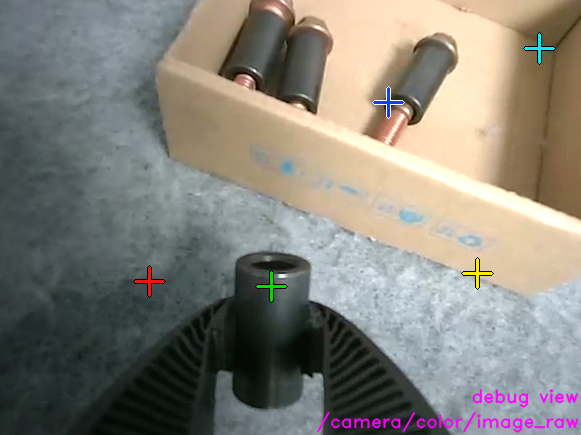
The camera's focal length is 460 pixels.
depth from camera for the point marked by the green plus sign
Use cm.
approx. 11.0 centimeters
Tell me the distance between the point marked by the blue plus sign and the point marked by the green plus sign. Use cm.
approx. 12.0 centimeters
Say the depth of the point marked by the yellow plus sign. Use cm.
approx. 17.3 centimeters
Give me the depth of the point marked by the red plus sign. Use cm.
approx. 15.8 centimeters
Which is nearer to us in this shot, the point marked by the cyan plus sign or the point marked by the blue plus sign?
the point marked by the blue plus sign
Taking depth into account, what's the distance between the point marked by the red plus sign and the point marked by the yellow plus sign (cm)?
approx. 11.9 centimeters
